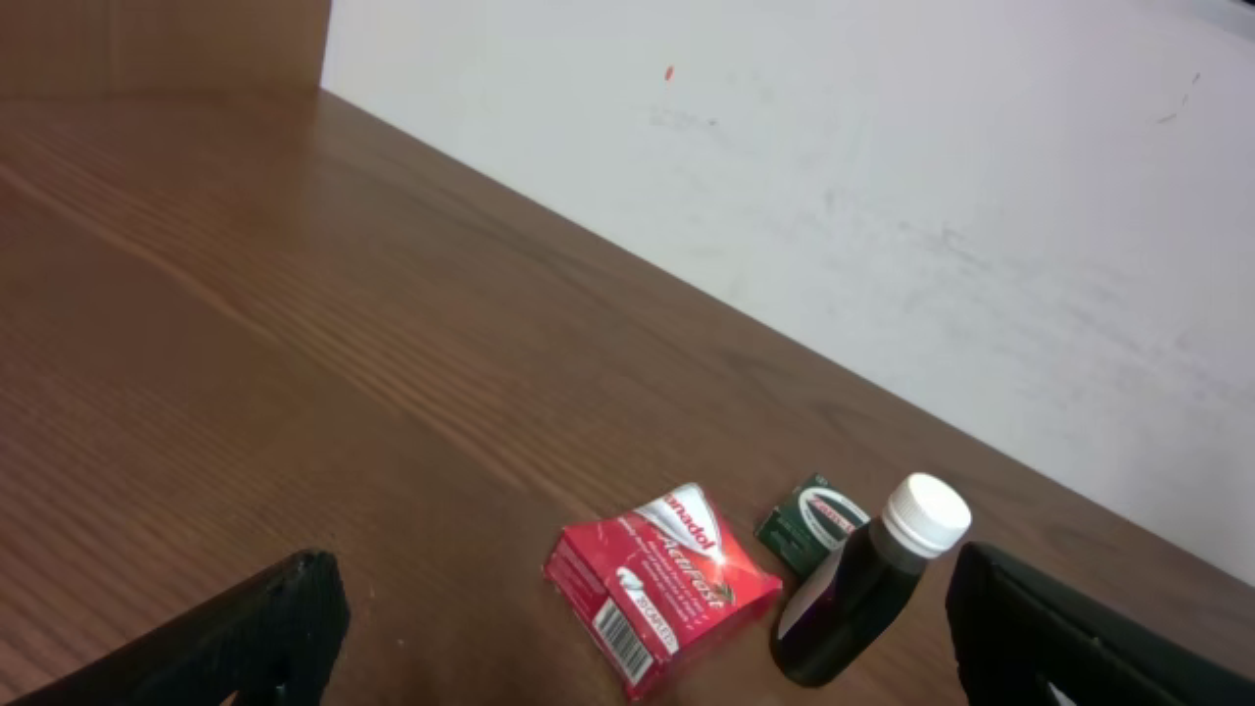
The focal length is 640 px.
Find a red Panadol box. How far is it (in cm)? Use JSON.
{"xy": [652, 569], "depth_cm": 27.2}
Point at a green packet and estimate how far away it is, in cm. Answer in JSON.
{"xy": [812, 520], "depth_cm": 36.0}
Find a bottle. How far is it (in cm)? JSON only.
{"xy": [852, 597], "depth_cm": 27.4}
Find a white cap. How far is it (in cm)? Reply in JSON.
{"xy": [926, 516], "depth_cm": 25.6}
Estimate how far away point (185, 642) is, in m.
0.065
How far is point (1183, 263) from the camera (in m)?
0.485
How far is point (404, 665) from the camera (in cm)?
23.8
